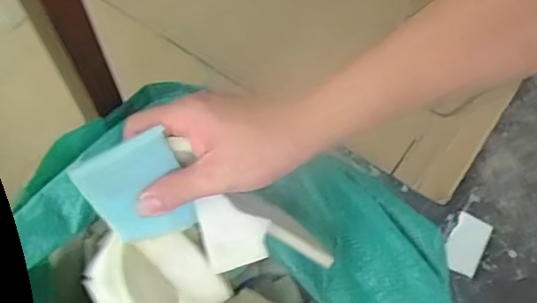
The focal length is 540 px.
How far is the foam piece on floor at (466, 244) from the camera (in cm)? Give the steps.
Opposite edges: (476, 217), (454, 271)
Actual size ~ 10.5 cm
Size in the image = sqrt((476 - 454)**2 + (271 - 217)**2) = 58 px
Distance from the camera = focal length * actual size / size in the image = 540 * 10.5 / 58 = 97.8 cm
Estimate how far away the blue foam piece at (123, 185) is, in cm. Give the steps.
Opposite edges: (85, 200), (179, 165)
Actual size ~ 7.3 cm
Size in the image = sqrt((179 - 85)**2 + (200 - 165)**2) = 100 px
Distance from the camera = focal length * actual size / size in the image = 540 * 7.3 / 100 = 39.4 cm
